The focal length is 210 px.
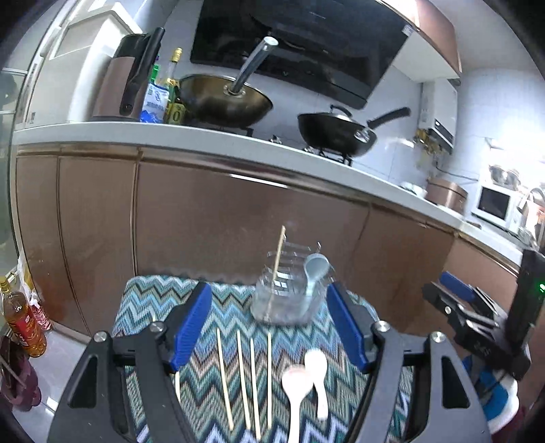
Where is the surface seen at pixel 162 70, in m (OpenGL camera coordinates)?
(-0.403, 0.597, -0.534)

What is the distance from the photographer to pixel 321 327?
1.361 ft

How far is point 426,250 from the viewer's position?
2.103 feet

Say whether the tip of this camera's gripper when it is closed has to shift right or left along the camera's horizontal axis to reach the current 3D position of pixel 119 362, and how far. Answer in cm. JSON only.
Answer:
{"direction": "left", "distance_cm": 6.4}

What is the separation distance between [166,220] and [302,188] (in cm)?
30.6

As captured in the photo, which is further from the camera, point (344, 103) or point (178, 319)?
point (344, 103)

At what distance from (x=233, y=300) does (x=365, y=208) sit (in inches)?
15.65

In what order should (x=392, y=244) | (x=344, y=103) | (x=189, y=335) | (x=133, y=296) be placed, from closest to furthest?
(x=189, y=335), (x=133, y=296), (x=392, y=244), (x=344, y=103)

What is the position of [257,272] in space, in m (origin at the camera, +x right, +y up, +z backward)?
(-0.031, -0.107, -0.511)

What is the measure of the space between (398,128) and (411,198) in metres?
0.843

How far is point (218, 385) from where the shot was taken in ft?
0.792

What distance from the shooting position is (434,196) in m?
1.037

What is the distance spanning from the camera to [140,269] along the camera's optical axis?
0.444 metres

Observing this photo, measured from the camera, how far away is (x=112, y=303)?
18.16 inches

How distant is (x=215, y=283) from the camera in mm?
487

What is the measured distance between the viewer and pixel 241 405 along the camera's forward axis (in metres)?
0.217

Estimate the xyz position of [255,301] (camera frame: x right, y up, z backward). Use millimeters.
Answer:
(-27, -140, -391)

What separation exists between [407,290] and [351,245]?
43.6cm

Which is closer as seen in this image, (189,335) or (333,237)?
(189,335)

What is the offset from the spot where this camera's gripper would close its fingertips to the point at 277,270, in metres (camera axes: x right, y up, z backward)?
(0.016, -0.053, -0.307)

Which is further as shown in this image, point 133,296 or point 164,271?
point 164,271

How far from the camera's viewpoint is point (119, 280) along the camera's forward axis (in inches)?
17.35

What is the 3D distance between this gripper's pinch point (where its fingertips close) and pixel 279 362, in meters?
0.268

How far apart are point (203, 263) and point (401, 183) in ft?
4.104

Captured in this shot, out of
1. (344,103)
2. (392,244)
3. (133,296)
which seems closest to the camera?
(133,296)

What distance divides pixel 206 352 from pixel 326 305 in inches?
12.29

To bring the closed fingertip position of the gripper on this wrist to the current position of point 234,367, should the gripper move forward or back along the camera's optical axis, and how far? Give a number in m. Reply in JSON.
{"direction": "forward", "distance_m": 0.152}
